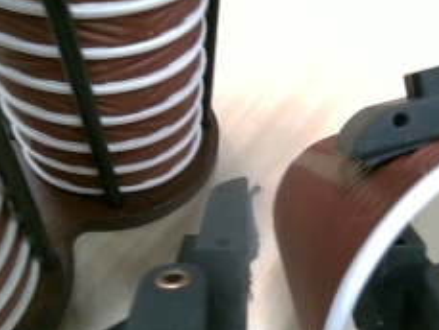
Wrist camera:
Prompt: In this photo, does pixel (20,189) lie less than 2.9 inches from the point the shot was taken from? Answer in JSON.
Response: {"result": false}

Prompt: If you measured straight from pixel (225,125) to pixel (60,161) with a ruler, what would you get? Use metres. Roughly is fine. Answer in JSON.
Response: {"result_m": 0.10}

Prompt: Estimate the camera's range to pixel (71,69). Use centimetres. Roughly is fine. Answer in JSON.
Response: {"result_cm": 13}

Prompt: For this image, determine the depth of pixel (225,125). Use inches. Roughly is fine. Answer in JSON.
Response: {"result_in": 10}

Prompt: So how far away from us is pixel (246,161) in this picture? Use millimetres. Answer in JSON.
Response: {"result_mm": 226}

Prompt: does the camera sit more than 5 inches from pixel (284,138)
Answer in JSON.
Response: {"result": true}

